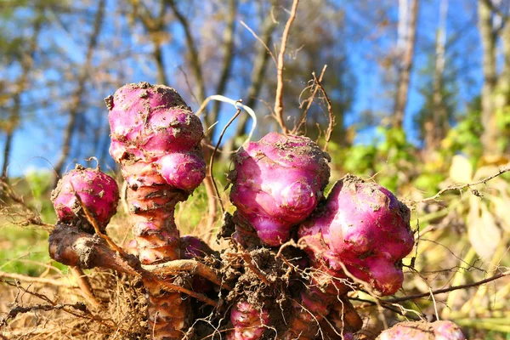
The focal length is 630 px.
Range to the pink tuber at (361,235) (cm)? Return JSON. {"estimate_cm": 28.2}
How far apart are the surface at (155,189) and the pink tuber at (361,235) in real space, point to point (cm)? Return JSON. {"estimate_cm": 9.8}
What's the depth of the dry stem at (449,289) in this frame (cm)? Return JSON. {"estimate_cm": 32.0}
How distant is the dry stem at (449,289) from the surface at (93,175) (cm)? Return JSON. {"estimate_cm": 18.7}
